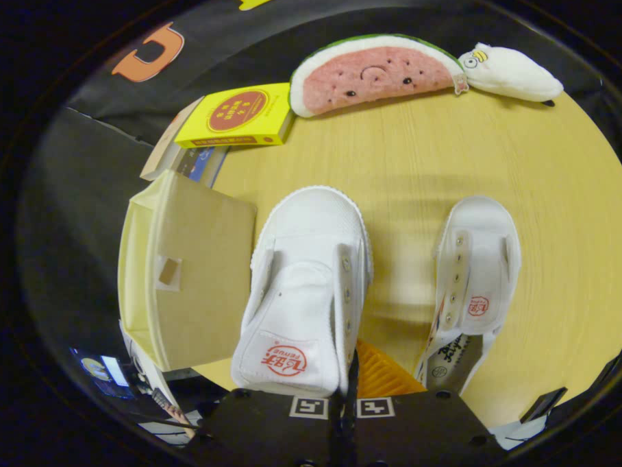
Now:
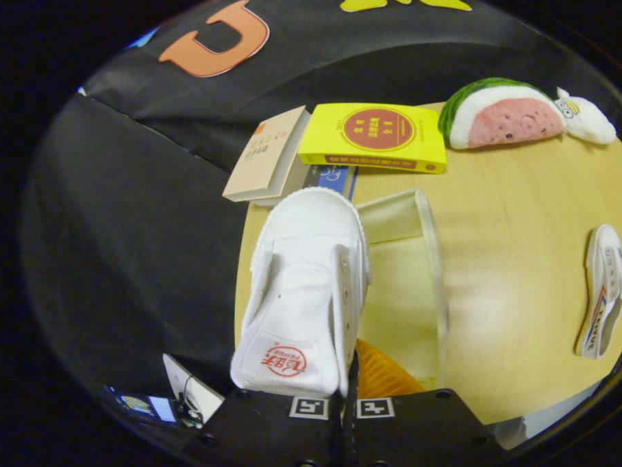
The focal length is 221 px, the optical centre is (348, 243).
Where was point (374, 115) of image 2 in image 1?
[240, 98]
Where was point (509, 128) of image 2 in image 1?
[346, 85]
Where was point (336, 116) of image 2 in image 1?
[212, 104]
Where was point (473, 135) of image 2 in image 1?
[306, 101]
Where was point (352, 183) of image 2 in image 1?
[221, 160]
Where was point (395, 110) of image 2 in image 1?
[261, 89]
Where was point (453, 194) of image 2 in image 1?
[282, 163]
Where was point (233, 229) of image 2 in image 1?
hidden
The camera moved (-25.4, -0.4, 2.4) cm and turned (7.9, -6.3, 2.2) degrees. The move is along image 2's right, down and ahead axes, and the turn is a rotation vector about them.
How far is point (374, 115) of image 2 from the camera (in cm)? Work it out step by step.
In image 1: (240, 98)
Lens distortion: too large to triangulate
Depth ≈ 36.3 cm
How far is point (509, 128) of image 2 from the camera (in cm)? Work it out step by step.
In image 1: (346, 85)
Lens distortion: too large to triangulate
Depth ≈ 24.3 cm
